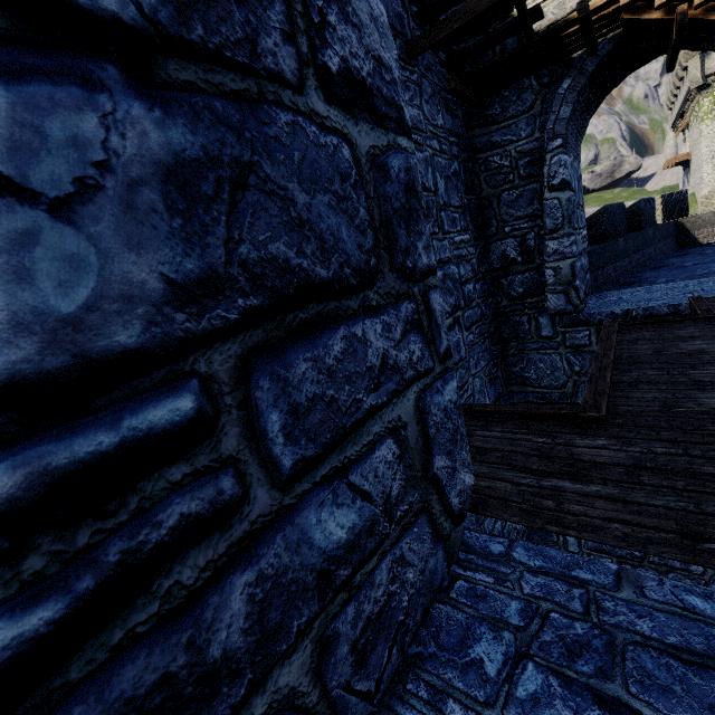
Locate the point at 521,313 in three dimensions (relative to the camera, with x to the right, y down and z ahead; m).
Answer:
(3.32, -0.89, 7.24)

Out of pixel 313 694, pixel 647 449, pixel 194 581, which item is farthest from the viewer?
pixel 647 449

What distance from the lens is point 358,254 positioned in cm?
135

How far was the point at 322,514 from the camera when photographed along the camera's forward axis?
1132 millimetres

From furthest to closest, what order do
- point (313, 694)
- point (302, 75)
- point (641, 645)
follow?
1. point (641, 645)
2. point (302, 75)
3. point (313, 694)

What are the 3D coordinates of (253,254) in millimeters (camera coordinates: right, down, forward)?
(-286, -283, 978)

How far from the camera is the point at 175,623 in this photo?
77cm

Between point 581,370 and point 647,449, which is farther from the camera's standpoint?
point 581,370

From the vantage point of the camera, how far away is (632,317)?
620 centimetres

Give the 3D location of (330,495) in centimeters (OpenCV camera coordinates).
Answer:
(-9, 45, 116)

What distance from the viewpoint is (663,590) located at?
1.50 m

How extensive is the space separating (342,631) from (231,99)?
1.63 meters

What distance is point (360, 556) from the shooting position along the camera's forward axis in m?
1.27

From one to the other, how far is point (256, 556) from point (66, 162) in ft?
3.17

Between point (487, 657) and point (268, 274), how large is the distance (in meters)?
1.66

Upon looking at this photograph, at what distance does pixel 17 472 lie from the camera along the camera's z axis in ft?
1.94

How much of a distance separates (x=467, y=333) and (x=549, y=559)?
4.97m

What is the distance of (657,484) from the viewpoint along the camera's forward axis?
2072 millimetres

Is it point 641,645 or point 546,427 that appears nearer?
point 641,645

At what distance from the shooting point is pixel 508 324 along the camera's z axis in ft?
24.3

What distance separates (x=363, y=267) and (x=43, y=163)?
3.07 ft

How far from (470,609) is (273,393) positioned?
1416 mm
